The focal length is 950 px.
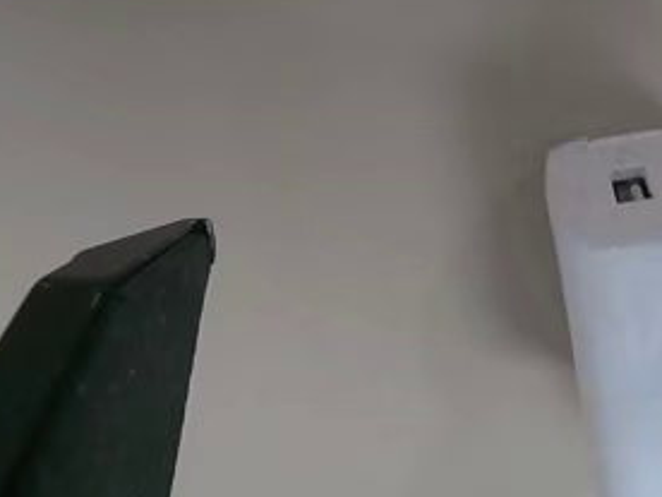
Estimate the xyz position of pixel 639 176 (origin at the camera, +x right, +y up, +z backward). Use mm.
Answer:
(41, 10, -123)

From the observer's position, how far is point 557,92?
0.135 meters

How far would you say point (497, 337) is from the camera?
0.505 ft

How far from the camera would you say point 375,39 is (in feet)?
0.444

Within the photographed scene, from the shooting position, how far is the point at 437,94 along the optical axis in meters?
0.138

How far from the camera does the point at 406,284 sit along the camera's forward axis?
152 millimetres

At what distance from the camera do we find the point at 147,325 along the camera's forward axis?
85 millimetres

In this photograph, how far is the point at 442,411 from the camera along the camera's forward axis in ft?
0.523

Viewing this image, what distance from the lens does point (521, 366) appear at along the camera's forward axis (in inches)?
6.10

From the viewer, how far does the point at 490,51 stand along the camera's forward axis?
13.4 centimetres
